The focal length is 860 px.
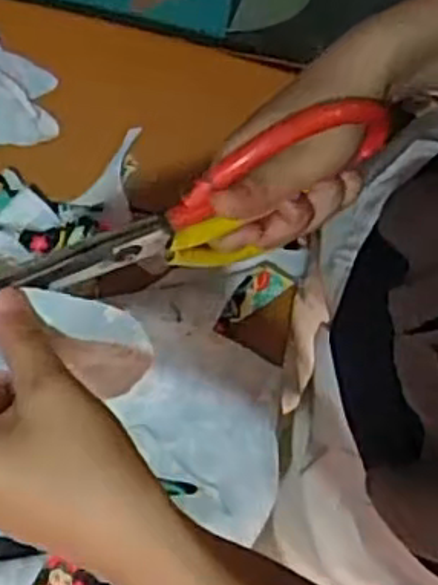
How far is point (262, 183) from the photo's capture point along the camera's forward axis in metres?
0.355

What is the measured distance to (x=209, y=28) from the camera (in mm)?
698

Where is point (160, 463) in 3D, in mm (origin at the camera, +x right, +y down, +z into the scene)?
(-39, 109, 569)

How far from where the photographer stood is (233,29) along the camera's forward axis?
691mm

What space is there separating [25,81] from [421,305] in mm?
347

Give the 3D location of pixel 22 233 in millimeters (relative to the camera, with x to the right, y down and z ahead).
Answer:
(-133, -40, 577)

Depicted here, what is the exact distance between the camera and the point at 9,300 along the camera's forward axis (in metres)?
0.346

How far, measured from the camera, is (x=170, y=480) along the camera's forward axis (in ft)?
1.857

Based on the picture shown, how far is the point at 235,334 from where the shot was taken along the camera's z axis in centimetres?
57.9

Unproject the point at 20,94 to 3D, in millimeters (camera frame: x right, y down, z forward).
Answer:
(-141, -141, 595)

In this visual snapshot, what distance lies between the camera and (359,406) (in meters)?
0.472

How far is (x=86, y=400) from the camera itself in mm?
320

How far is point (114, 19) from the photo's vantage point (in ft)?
2.303
